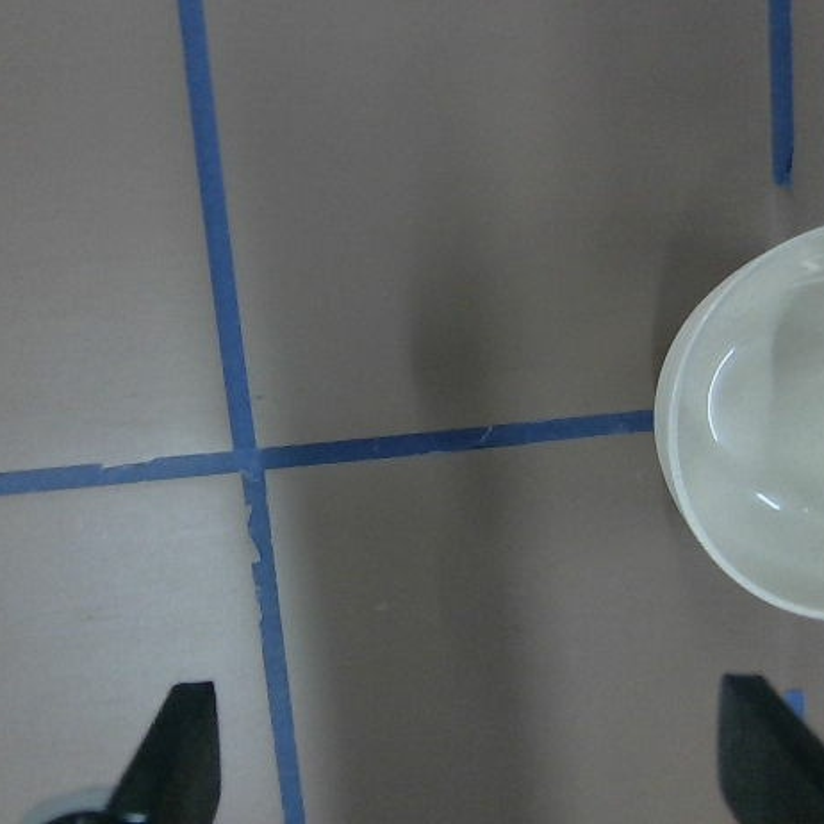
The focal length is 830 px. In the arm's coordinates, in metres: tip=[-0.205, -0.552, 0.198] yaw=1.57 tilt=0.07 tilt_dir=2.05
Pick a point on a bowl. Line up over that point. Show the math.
Bowl: pixel (812, 387)
Where the gripper would land: (400, 492)
Offset right in the picture ≈ 0.186 m
Offset up in the picture ≈ 0.042 m
Picture right, in the arm's axes = (cos(yaw), sin(yaw)) = (cos(1.57), sin(1.57)) = (0.001, 1.000)
Picture up, in the arm's axes = (-sin(yaw), cos(yaw)) = (-1.000, 0.001)
Move = offset right * picture right + offset up * picture up = 0.186 * (0.001, 1.000) + 0.042 * (-1.000, 0.001) = (-0.042, 0.186) m
Goal = tip + move = (-0.205, -0.552) + (-0.042, 0.186) = (-0.247, -0.366) m
Distance to move = sqrt((-0.042)^2 + 0.186^2) = 0.191 m
Already lined up (within 0.02 m)? 0.191 >= 0.02, so no
